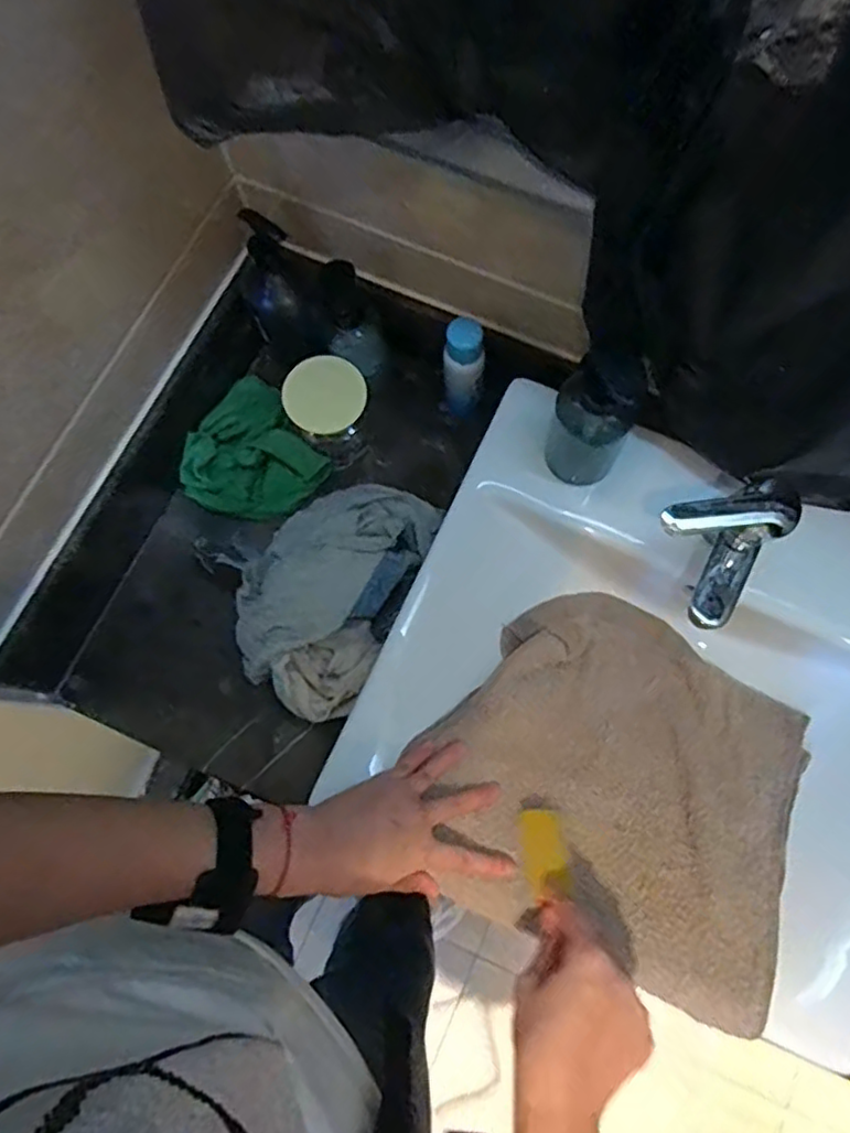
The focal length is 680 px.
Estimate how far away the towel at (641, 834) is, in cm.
60.7
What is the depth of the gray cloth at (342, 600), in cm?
69.5
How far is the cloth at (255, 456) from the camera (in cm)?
74.6
